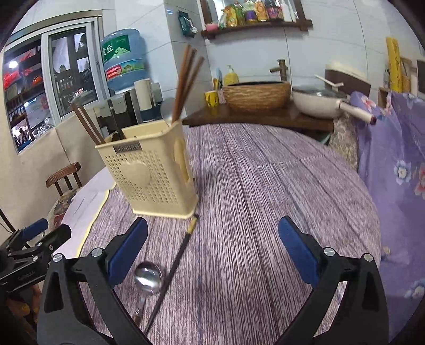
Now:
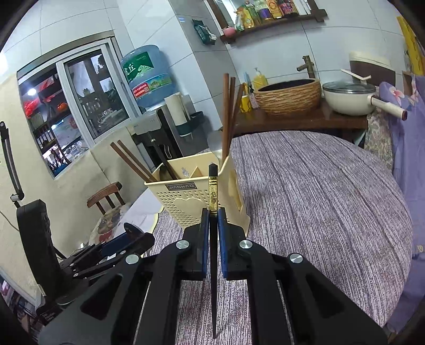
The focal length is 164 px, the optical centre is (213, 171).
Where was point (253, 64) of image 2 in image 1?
[227, 61]
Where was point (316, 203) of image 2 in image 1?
[270, 186]
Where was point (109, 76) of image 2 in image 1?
[87, 56]
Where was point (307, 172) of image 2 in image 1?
[263, 159]
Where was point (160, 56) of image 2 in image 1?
[139, 41]
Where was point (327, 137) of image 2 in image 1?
[289, 133]
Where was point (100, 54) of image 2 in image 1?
[84, 32]
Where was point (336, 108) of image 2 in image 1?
[303, 109]
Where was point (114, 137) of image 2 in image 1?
hidden
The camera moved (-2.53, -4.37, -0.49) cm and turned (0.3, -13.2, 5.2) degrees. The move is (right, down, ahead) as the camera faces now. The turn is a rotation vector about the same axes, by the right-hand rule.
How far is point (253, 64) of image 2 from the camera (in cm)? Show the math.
In image 1: (227, 61)
Lens distortion: too large to triangulate
Depth ≈ 94.0 cm
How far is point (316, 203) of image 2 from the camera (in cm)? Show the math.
In image 1: (270, 186)
Lens distortion: too large to triangulate
Depth ≈ 27.0 cm
